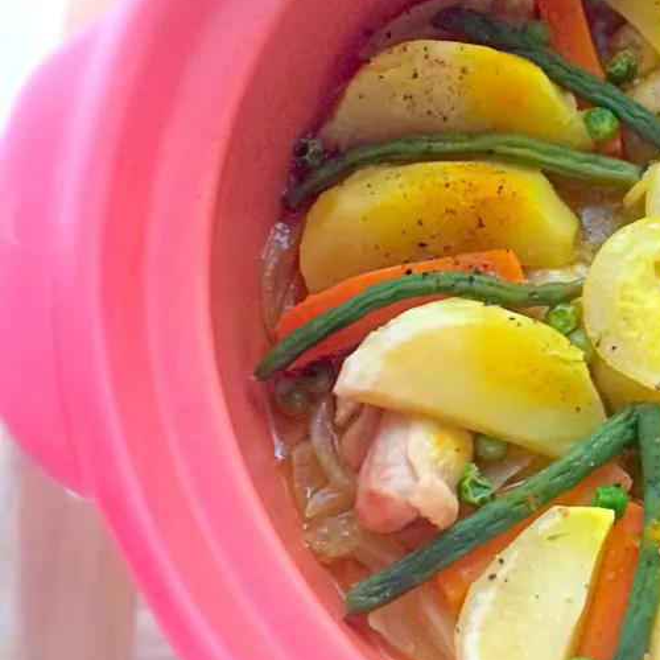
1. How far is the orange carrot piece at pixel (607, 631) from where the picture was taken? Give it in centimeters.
41.8 cm from the camera.
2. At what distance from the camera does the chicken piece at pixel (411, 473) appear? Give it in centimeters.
It's 41.2 cm away.
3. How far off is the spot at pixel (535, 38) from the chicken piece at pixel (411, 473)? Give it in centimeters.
About 12.3 cm.
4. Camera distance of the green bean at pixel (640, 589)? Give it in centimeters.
Its depth is about 41.1 cm.
